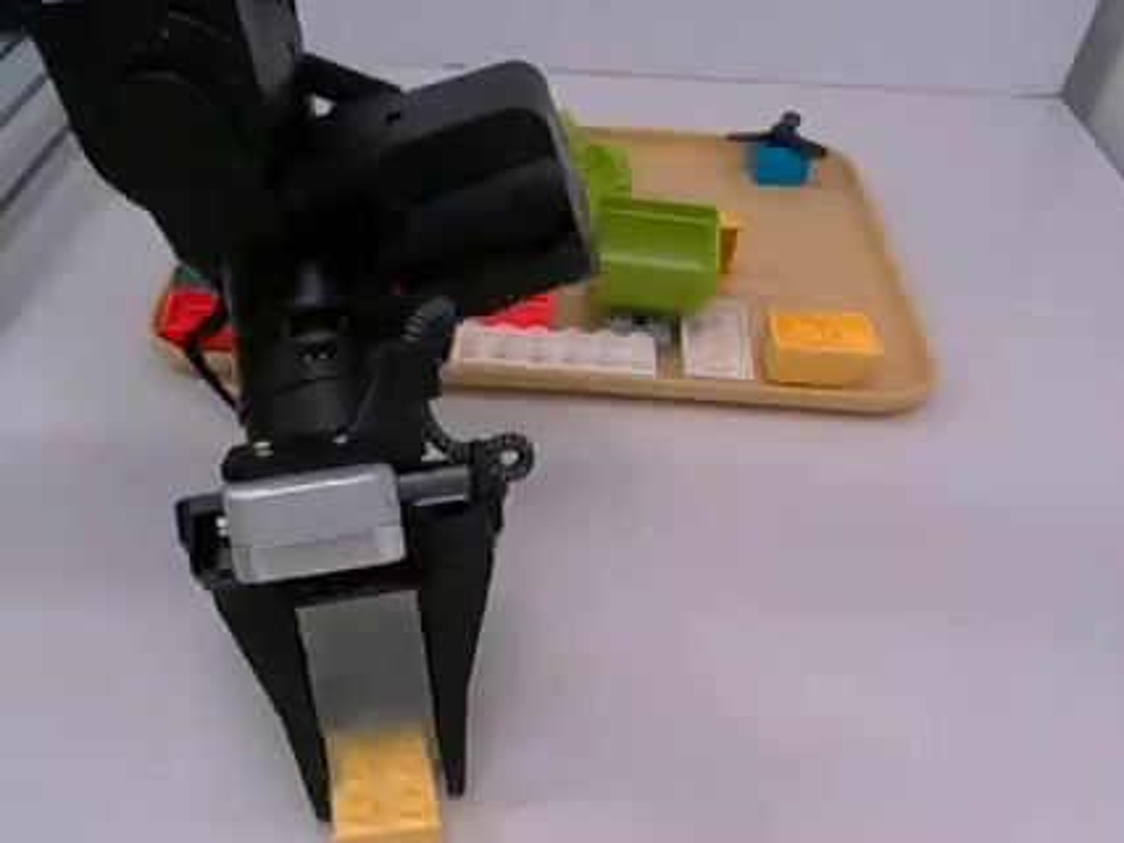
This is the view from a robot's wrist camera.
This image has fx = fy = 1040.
Q1. Would a coin placed midway between the yellow brick @ (x=822, y=349) and the white brick @ (x=556, y=354) be on the right of the white brick @ (x=556, y=354) in the photo?
A1. yes

Q2. To close the gap between the white brick @ (x=556, y=354) and the yellow brick @ (x=822, y=349) by moving only the white brick @ (x=556, y=354), which way should the arm slide it in the image, right or left?
A2. right

